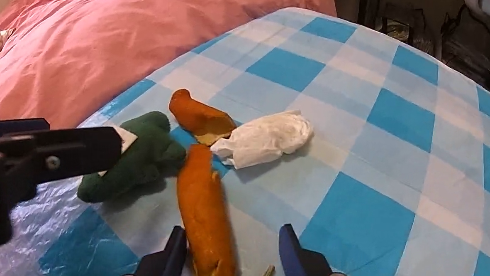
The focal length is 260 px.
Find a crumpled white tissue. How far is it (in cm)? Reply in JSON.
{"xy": [266, 141], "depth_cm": 14.8}
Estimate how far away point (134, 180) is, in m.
0.14
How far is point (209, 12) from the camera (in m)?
0.28
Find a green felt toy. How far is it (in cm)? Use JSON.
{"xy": [133, 157], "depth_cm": 13.6}
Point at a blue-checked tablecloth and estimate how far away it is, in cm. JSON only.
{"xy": [420, 157], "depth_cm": 14.3}
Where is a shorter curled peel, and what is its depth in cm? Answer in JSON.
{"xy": [200, 118], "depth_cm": 16.4}
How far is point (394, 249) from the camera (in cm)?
11.2
